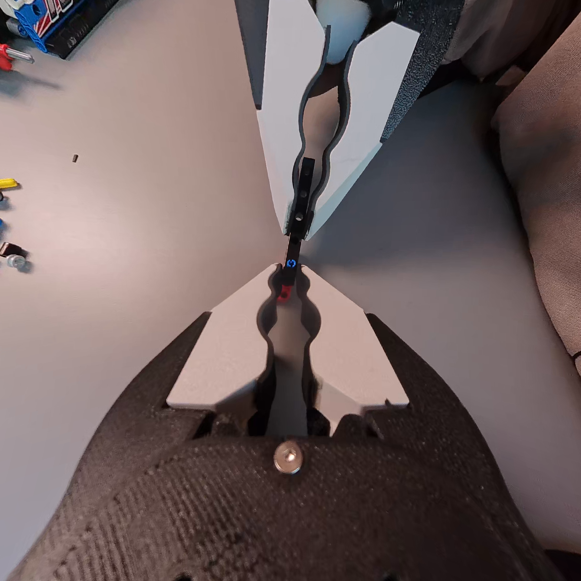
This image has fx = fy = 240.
Q1. If you stretched a string from the point at (260, 163) straight to the point at (315, 125), how long would it be (cm)? A rough figure will do.
A1. 7cm

Q2. Estimate the distance from the camera to the point at (315, 125). [cm] A rough figure will do.
A2. 21cm

Q3. Looking at this photo, what's the depth of the point at (199, 158) (cm)? A rough figure will do.
A3. 18cm

Q4. Is the point at (453, 270) more than 30cm from where the picture was taken? Answer yes or no.
A4. No

